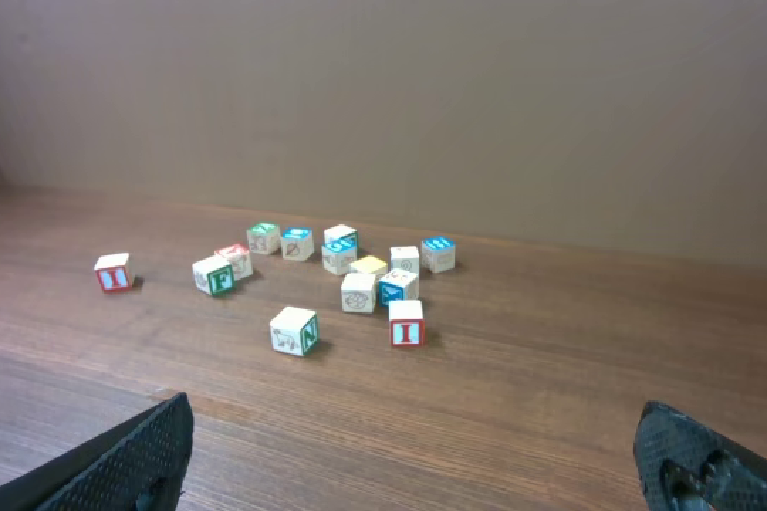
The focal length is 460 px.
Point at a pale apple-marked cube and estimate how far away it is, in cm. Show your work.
Pixel: (360, 286)
Opposite edges: (358, 274), (358, 311)
Apparent span = 311 - 274 = 37 px
True span ≈ 3.7 cm
Distance from the camera = focal length · true span / apparent span = 460 · 3.7 / 37 = 46.0 cm
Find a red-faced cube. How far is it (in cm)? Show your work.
Pixel: (111, 268)
Opposite edges: (109, 254), (118, 292)
Apparent span = √((118 - 109)² + (292 - 254)²) = 39 px
True span ≈ 4.3 cm
Distance from the camera = focal length · true span / apparent span = 460 · 4.3 / 39 = 50.7 cm
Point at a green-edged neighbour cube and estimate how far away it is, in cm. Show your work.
Pixel: (212, 270)
Opposite edges: (197, 282), (232, 268)
Apparent span = √((232 - 197)² + (282 - 268)²) = 38 px
True span ≈ 3.9 cm
Distance from the camera = focal length · true span / apparent span = 460 · 3.9 / 38 = 47.2 cm
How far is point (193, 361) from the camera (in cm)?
39.5
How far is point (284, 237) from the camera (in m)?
0.564
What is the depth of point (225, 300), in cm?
48.5
